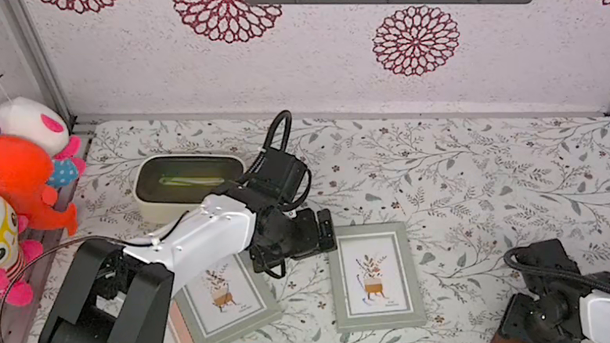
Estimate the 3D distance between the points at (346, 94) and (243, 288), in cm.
49.0
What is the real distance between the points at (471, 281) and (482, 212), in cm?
15.4
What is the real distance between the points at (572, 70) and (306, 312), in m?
0.742
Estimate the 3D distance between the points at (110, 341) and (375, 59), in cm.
83.3
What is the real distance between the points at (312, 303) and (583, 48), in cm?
73.5
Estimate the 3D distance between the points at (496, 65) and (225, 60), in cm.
55.2
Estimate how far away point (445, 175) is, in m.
1.145
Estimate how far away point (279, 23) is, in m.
1.111
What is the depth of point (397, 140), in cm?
120.9
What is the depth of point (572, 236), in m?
1.053
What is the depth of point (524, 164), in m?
1.168
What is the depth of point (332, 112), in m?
1.276
